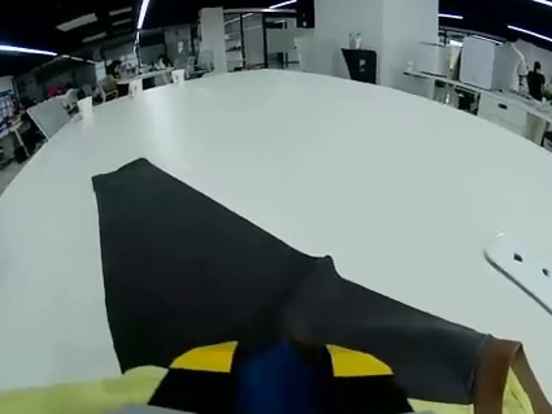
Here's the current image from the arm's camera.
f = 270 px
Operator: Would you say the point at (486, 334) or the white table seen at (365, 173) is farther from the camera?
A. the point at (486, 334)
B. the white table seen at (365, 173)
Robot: B
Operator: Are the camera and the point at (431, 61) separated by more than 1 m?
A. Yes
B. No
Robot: A
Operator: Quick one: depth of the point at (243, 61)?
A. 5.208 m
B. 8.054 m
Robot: A
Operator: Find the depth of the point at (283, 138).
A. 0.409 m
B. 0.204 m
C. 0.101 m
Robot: A
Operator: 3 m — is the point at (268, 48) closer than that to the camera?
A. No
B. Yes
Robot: A
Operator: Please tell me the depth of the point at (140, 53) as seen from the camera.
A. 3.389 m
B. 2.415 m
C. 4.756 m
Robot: C
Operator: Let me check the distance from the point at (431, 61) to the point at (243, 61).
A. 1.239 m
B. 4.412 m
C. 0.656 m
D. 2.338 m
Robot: B
